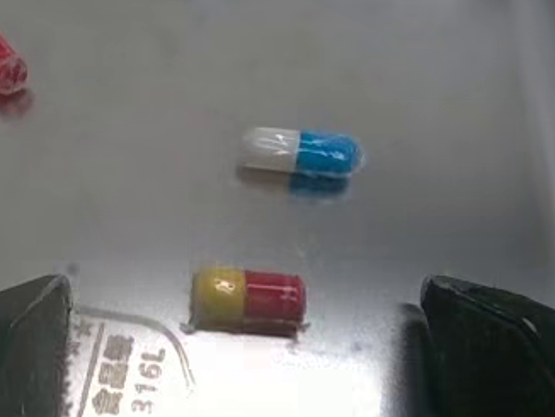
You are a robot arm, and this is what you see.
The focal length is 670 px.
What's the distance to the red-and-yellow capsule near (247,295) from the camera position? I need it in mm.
100
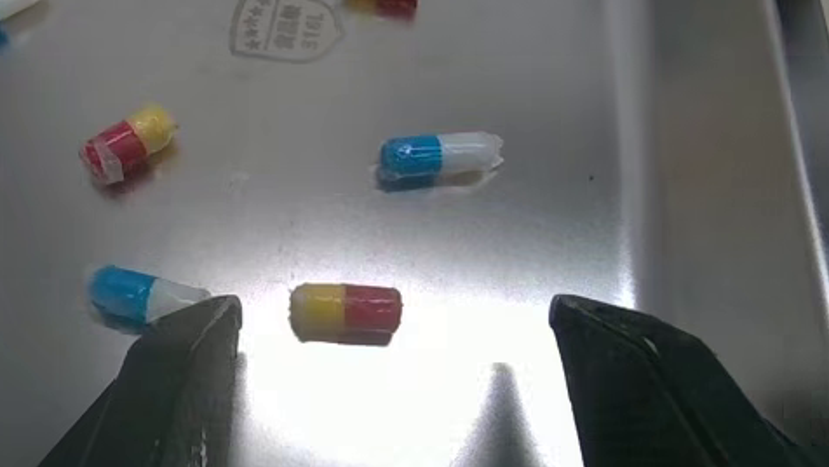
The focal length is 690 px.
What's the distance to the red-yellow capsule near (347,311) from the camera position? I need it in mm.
112
